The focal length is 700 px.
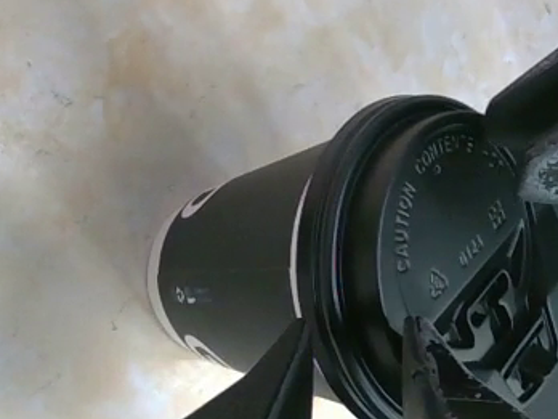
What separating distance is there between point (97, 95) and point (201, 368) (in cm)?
10.2

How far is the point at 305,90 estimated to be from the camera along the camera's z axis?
29.7 cm

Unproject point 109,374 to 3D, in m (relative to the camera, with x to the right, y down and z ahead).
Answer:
(-0.056, 0.055, 0.236)

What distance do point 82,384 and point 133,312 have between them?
1.13 inches

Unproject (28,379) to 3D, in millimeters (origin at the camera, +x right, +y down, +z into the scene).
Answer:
(-77, 53, 220)

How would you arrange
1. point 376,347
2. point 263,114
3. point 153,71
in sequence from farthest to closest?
point 263,114
point 153,71
point 376,347

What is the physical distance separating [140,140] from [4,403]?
9.5 cm

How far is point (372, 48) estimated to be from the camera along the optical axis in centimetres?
32.4

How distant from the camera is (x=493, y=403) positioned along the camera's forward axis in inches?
3.66

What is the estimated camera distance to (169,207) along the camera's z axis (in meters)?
0.25

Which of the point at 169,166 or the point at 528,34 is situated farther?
the point at 528,34

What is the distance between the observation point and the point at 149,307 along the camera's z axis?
0.25 meters

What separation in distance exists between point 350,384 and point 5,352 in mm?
122

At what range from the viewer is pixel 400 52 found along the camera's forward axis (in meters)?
0.33

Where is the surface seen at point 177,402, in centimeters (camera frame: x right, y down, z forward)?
(-3.6, 6.9, 25.0)

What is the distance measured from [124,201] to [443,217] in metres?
0.13

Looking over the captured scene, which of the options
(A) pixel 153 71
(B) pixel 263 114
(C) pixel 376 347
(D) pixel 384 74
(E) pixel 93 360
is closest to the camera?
(C) pixel 376 347

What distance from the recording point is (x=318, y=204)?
0.15m

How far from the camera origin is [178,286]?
222 mm

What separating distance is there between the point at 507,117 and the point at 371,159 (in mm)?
40

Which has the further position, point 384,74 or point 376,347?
point 384,74

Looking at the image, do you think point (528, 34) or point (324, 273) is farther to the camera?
point (528, 34)

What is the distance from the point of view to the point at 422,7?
13.69 inches
